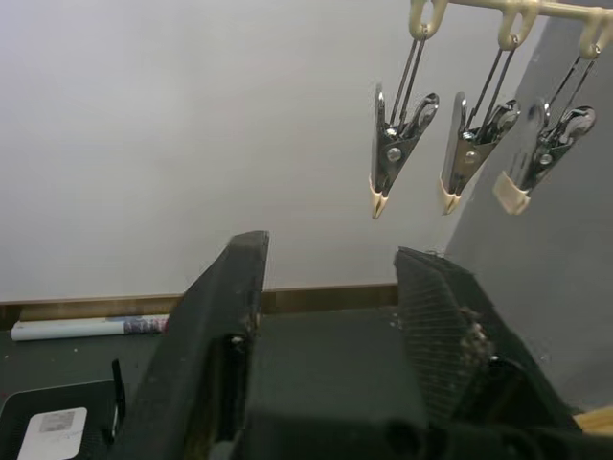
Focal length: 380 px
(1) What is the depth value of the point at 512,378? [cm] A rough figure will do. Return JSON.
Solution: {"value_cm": 6}
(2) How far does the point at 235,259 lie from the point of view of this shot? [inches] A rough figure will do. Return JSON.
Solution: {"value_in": 3}
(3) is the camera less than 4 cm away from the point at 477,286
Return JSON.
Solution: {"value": false}
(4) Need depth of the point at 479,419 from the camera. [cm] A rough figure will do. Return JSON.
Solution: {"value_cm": 7}
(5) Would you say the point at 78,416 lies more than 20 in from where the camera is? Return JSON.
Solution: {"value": true}
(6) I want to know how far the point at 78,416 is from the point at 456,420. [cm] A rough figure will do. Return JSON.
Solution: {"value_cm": 101}
